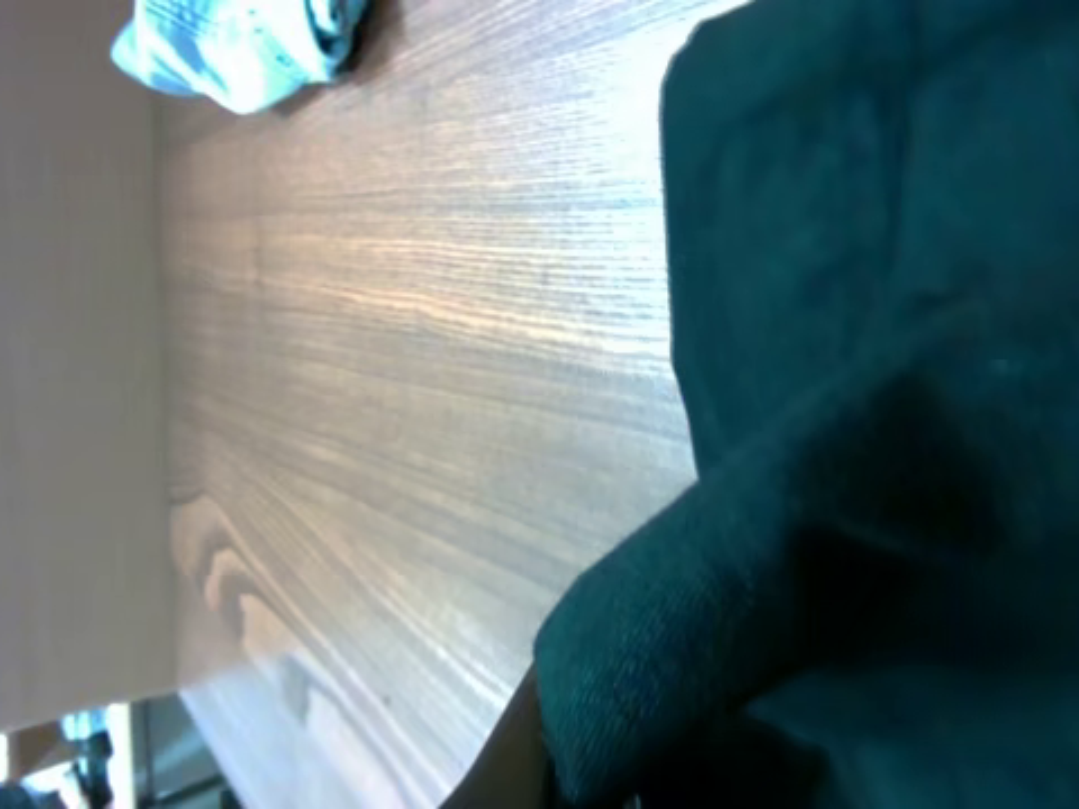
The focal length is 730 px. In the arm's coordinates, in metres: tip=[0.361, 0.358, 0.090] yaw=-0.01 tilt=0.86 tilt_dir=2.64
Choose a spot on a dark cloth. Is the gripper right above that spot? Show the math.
Dark cloth: pixel (969, 592)
Going straight down, the gripper lands at: (922, 538)
Error right in the image ≈ 0.020 m
Error up in the image ≈ -0.001 m
Image right, in the arm's axes = (cos(yaw), sin(yaw)) = (cos(-0.01), sin(-0.01)) = (1.000, -0.010)
Image up, in the arm's axes = (-sin(yaw), cos(yaw)) = (0.010, 1.000)
Move = error right * image right + error up * image up = 0.020 * (1.000, -0.010) + (-0.001) * (0.010, 1.000) = (0.020, -0.001) m
New position = tip + move = (0.361, 0.358) + (0.020, -0.001) = (0.381, 0.357) m
Distance to move = sqrt(0.020^2 + (-0.001)^2) = 0.02002 m
Lined up (within 0.02 m)? 0.02002 >= 0.02, so no
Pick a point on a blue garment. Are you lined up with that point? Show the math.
Blue garment: pixel (237, 52)
Going straight down, the gripper lands at: (922, 538)
Error right in the image ≈ -0.345 m
Error up in the image ≈ 0.197 m
Image right, in the arm's axes = (cos(yaw), sin(yaw)) = (cos(-0.01), sin(-0.01)) = (1.000, -0.010)
Image up, in the arm's axes = (-sin(yaw), cos(yaw)) = (0.010, 1.000)
Move = error right * image right + error up * image up = -0.345 * (1.000, -0.010) + 0.197 * (0.010, 1.000) = (-0.343, 0.200) m
New position = tip + move = (0.361, 0.358) + (-0.343, 0.200) = (0.018, 0.558) m
Distance to move = sqrt((-0.343)^2 + 0.200^2) = 0.397 m
Lined up (within 0.02 m)? 0.397 >= 0.02, so no
